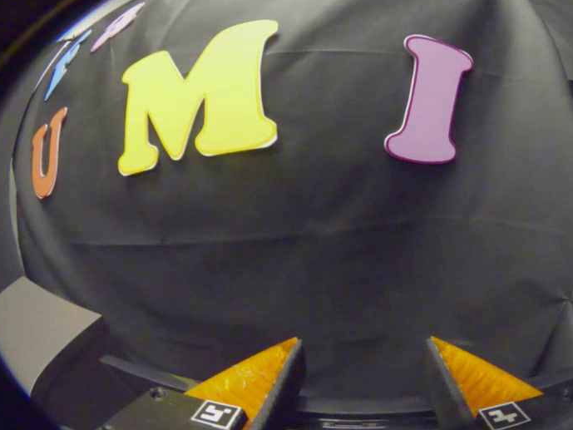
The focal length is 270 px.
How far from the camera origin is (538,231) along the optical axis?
1.040 ft

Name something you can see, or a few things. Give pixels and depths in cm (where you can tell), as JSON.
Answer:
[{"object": "washing machine", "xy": [363, 425]}, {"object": "black cloth wall", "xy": [346, 255], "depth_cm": 48.1}]

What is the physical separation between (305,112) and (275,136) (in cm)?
6.8

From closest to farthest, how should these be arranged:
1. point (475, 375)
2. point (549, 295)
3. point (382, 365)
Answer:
point (475, 375)
point (549, 295)
point (382, 365)

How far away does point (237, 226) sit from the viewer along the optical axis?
19.75 inches

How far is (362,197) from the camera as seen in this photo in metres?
0.451

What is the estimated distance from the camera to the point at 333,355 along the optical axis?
541 millimetres

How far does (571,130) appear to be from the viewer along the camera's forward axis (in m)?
0.243

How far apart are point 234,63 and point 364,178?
1.171ft

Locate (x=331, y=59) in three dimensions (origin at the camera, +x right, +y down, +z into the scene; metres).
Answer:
(0.051, -0.318, 0.394)

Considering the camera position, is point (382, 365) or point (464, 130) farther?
point (382, 365)

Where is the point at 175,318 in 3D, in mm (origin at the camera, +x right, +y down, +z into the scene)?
(-303, 279, 591)

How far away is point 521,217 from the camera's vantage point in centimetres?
33.9

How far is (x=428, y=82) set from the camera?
1.211 ft

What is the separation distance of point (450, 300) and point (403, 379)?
0.300 m

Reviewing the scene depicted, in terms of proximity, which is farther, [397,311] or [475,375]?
[397,311]

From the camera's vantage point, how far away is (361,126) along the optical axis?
418 millimetres

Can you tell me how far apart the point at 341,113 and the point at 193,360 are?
775 mm
